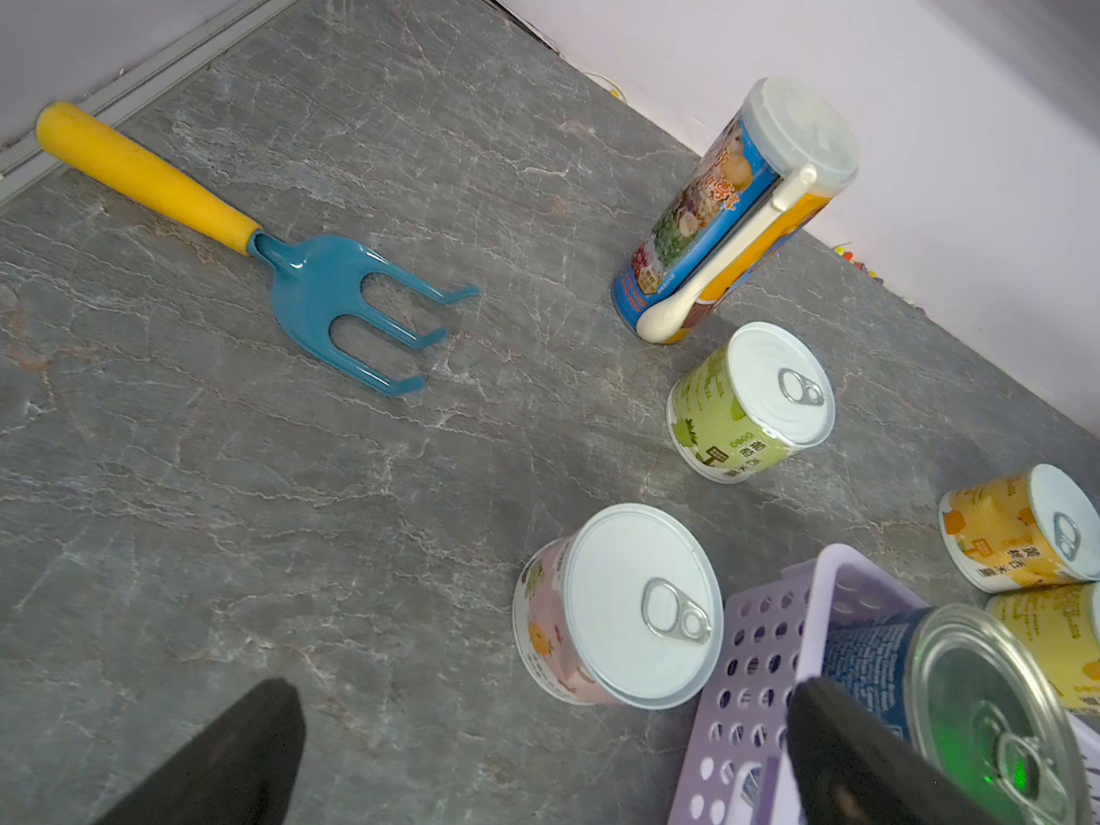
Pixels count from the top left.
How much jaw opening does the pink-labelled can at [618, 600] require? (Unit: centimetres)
Probably around 9.4 centimetres.
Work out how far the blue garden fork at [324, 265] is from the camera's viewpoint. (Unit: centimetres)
It's roughly 27.8 centimetres from the lens.
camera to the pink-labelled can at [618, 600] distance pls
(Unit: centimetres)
It's 21.1 centimetres away.
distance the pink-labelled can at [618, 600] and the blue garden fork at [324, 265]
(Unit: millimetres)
About 219 millimetres.
